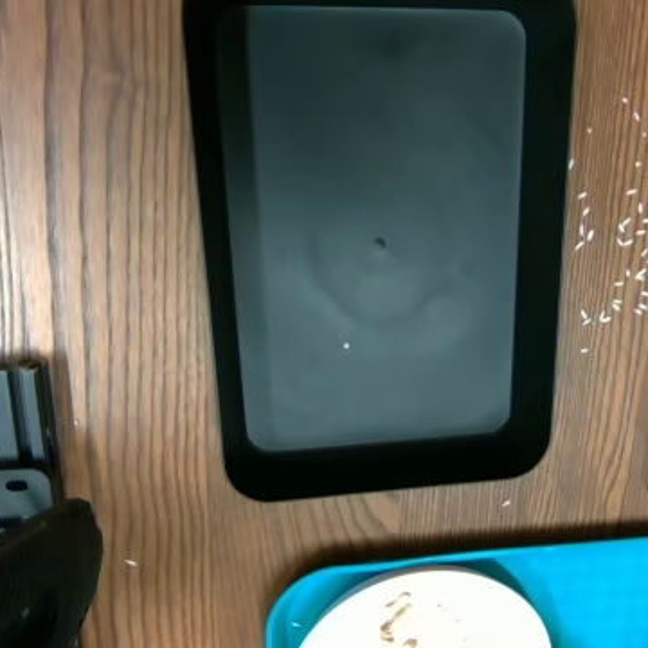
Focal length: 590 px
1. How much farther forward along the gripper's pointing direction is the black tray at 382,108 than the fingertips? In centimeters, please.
26.4 centimeters
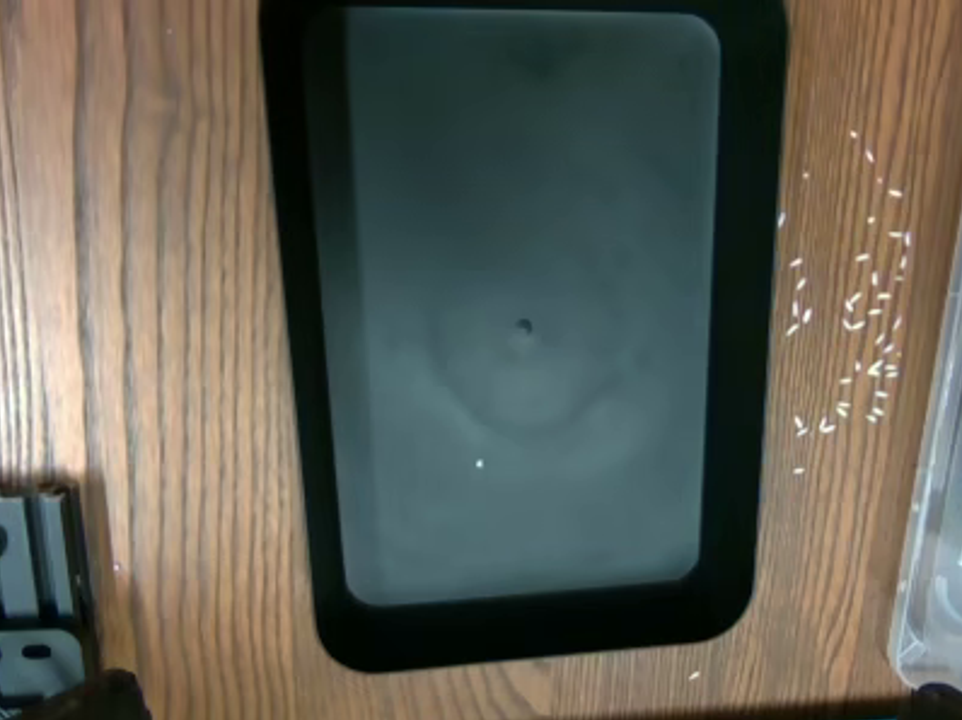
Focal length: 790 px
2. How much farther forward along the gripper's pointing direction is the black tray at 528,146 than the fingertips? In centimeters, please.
26.4 centimeters
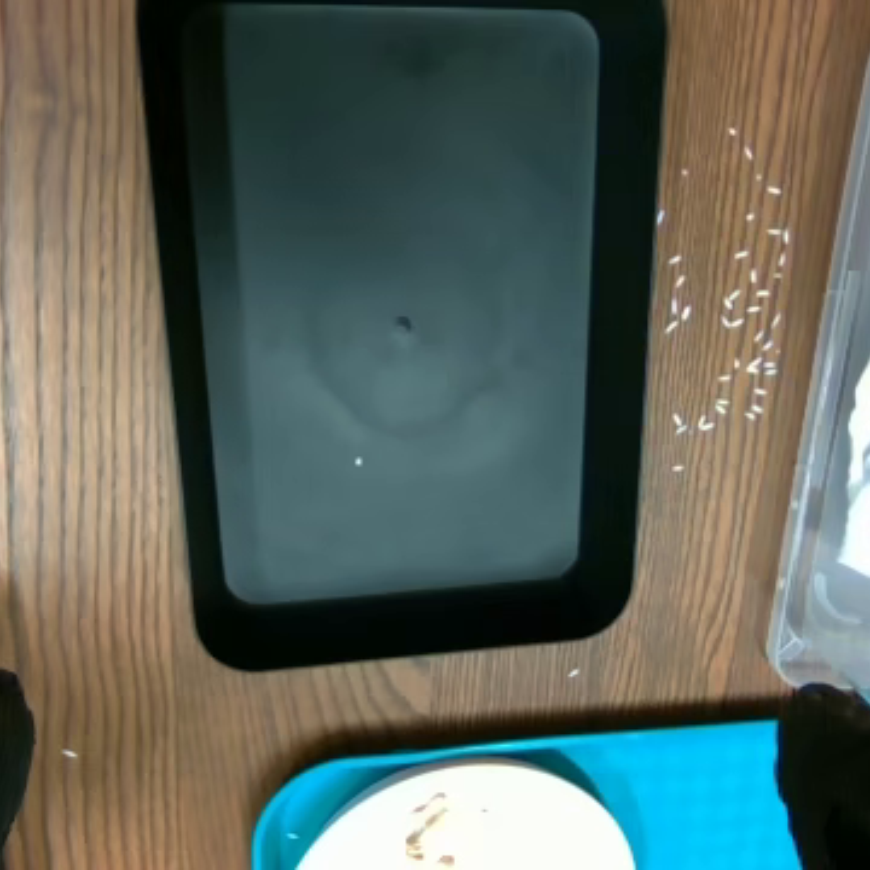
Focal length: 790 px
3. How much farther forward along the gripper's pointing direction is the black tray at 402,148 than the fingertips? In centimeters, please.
26.4 centimeters
